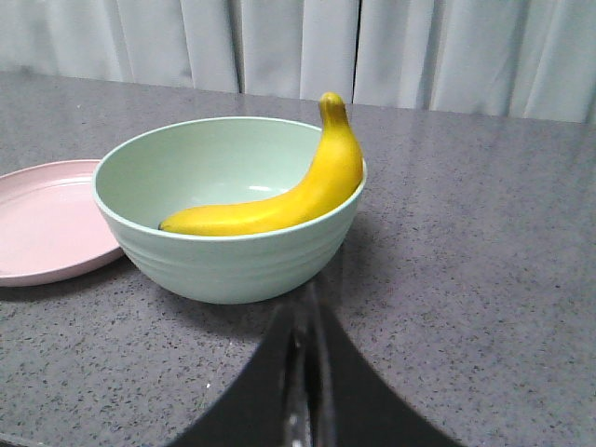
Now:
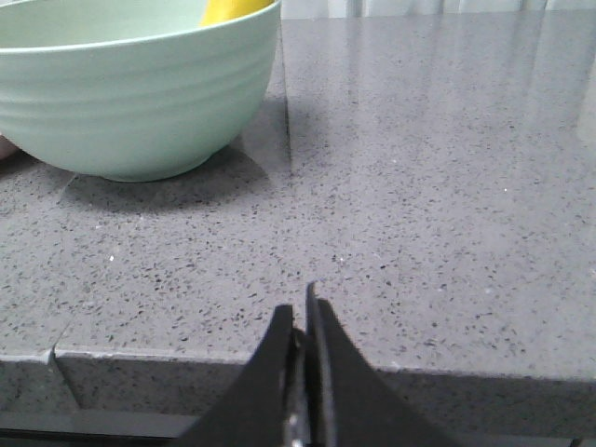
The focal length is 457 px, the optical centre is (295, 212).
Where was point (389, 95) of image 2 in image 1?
[448, 224]
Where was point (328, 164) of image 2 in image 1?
[388, 305]
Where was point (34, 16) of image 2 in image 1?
[159, 142]
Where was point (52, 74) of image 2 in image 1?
[190, 251]
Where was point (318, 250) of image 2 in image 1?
hidden
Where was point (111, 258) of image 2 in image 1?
[207, 385]
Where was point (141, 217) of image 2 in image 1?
[230, 342]
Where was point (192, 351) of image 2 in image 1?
out of view
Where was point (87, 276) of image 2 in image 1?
[189, 402]
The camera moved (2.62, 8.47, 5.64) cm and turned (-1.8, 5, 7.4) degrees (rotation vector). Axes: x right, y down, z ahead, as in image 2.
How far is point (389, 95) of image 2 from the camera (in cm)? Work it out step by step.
Same point in image 1: (448, 224)
Lens distortion: small
Without the rotation = (448, 224) rotated by (1.8, -5, -7.4) degrees = (404, 193)
Disparity in y = 193 − 95 = 98 px
Pixels from centre = 193 − 212 = -19 px
Depth = (focal length × move down − pixels from centre × move ahead) ÷ disparity = (457 × 8.47 − (-19) × 5.64) ÷ 98 = (3870.79 − (-107.16)) ÷ 98 = 3977.95 ÷ 98 = 40.6 cm
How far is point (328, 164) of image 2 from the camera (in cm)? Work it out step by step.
Same point in image 1: (388, 305)
Lens distortion: small
Without the rotation = (388, 305) rotated by (1.8, -5, -7.4) degrees = (357, 279)
Disparity in y = 279 − 164 = 115 px
Pixels from centre = 279 − 212 = 67 px
Depth = (focal length × move down − pixels from centre × move ahead) ÷ disparity = (457 × 8.47 − 67 × 5.64) ÷ 115 = (3870.79 − 377.88) ÷ 115 = 3492.91 ÷ 115 = 30.4 cm
